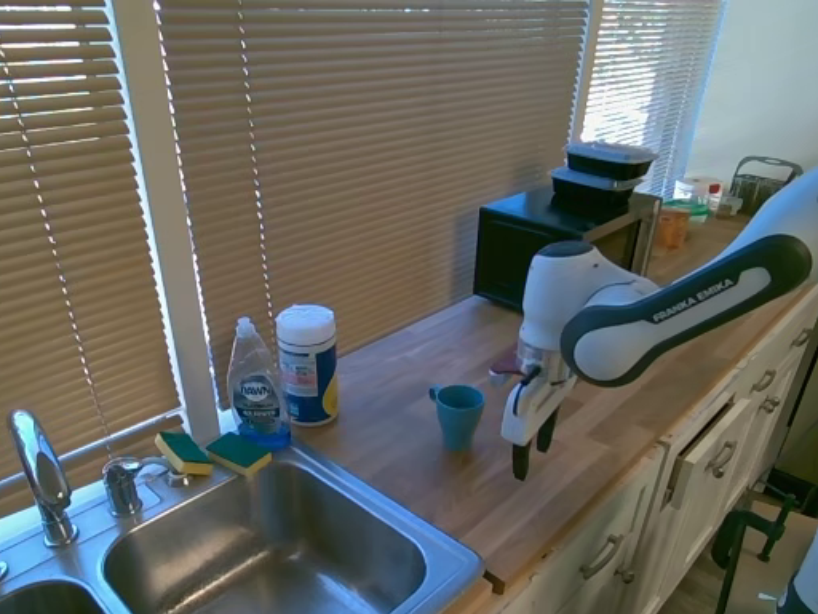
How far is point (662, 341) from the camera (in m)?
0.70
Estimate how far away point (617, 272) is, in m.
0.80
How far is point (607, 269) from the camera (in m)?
0.80
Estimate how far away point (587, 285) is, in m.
0.81
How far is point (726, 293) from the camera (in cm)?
65.8
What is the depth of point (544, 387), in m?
0.88
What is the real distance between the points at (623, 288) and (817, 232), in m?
0.20
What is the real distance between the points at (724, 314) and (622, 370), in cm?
11.6
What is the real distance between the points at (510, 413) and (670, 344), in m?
0.23
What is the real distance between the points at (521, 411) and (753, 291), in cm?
30.4
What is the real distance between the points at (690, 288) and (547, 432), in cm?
38.6
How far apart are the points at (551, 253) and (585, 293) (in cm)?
6.6
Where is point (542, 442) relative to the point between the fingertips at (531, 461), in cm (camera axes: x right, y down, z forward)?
2.3, -2.8, 2.1
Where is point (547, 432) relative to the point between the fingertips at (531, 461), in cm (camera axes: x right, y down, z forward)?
2.7, -4.4, 0.8
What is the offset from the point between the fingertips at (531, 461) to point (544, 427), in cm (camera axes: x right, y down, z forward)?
2.2, -5.2, 0.8
